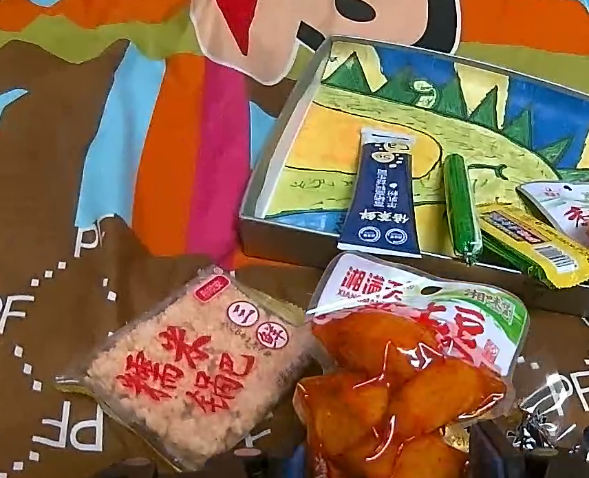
Could you estimate how far the orange chunk pouch seen at 398,415 is from the camera, in centimetres? 12.4
Could you estimate how far the point at 131,387 is from the camera, in centimetres? 19.9
Could you estimate how far the point at 163,461 is from the camera, in centimetres? 19.0
Could you estimate how far the point at 51,405 is from the camera, in centimetres? 20.2
Could you estimate how far the point at 231,318 is from the camera, in centimetres? 24.0
Could you estimate how far the point at 87,133 is from the camera, in centimetres? 30.5
Need depth of the point at 286,431 from the camera. I need it in centimetres. 20.8
